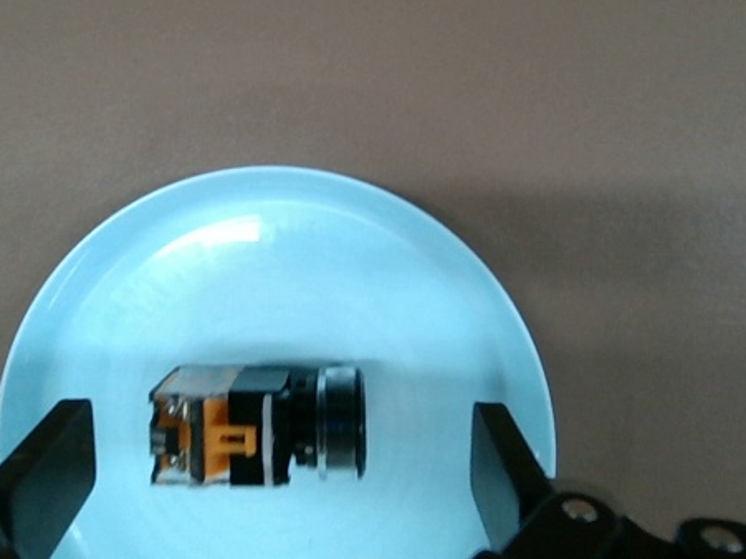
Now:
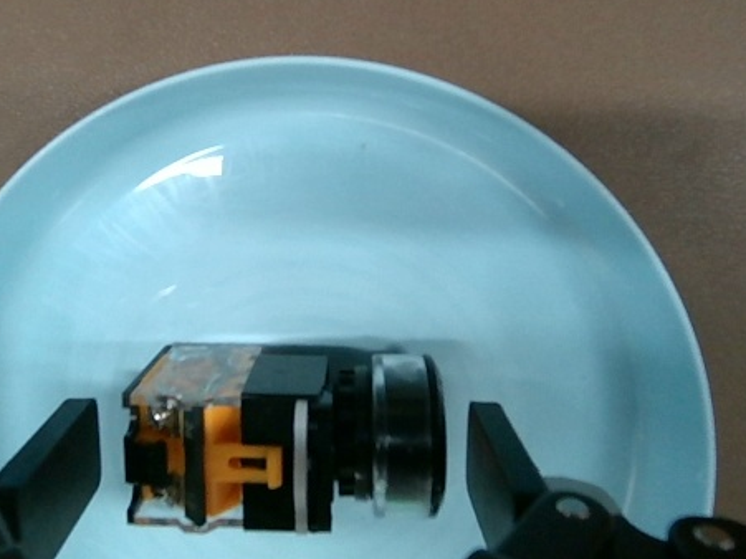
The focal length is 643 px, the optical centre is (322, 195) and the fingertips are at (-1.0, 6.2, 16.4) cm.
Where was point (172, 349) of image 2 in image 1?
[181, 369]
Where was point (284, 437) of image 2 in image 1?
[257, 420]
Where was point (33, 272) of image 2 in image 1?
[83, 316]
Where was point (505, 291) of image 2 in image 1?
[414, 324]
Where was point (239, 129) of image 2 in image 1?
[227, 214]
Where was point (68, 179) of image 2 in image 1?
[109, 250]
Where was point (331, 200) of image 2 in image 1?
[292, 262]
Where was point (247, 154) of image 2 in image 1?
[232, 230]
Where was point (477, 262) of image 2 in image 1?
[395, 303]
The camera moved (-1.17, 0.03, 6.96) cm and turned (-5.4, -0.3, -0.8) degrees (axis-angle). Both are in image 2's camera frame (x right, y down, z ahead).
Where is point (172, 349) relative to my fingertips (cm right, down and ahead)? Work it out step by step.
Same point in image 1: (181, 369)
Lens distortion: small
Without the rotation = (181, 369) rotated by (5.4, 0.3, 0.8) degrees = (185, 303)
Disparity in y = 303 - 349 = -46 px
Pixels from centre = 303 - 195 = 108 px
Depth = (focal length * move down - pixels from centre * move ahead) / disparity = (643 * 0.03 - 108 * 6.96) / (-46) = (19.29 - 751.68) / (-46) = -732.39 / (-46) = 15.9 cm
Right of the camera = (x - centre x) * depth / focal length = (172 - 322) * 15.9 / 643 = -3.7 cm
Down from the camera = (y - centre y) * depth / focal length = (349 - 195) * 15.9 / 643 = 3.8 cm
Offset = (right, down, depth) - fingertips = (-3.7, 3.8, 15.9) - (-1.0, 6.2, 16.4) = (-2.7, -2.4, -0.5) cm
If I closed now, would that point be between the fingertips? no
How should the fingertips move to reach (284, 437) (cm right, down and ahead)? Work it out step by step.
Same point in image 1: (257, 420)
Lens distortion: small
Without the rotation = (257, 420) rotated by (5.4, 0.3, 0.8) degrees = (260, 353)
Disparity in y = 353 - 437 = -84 px
Pixels from centre = 353 - 195 = 158 px
Depth = (focal length * move down - pixels from centre * move ahead) / disparity = (643 * 0.03 - 158 * 6.96) / (-84) = (19.29 - 1099.68) / (-84) = -1080.39 / (-84) = 12.9 cm
Right of the camera = (x - centre x) * depth / focal length = (284 - 322) * 12.9 / 643 = -0.8 cm
Down from the camera = (y - centre y) * depth / focal length = (437 - 195) * 12.9 / 643 = 4.9 cm
Offset = (right, down, depth) - fingertips = (-0.8, 4.9, 12.9) - (-1.0, 6.2, 16.4) = (0.2, -1.3, -3.5) cm
If I closed now, would that point be between the fingertips? maybe
